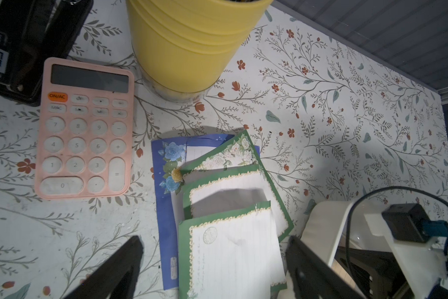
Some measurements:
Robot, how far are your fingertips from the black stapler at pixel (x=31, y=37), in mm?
The gap is 235 millimetres.
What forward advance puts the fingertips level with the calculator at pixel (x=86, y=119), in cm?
About 11.5 centimetres along the axis.
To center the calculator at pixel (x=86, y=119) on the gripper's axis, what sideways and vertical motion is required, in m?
Move 0.138 metres to the left and 0.032 metres up.
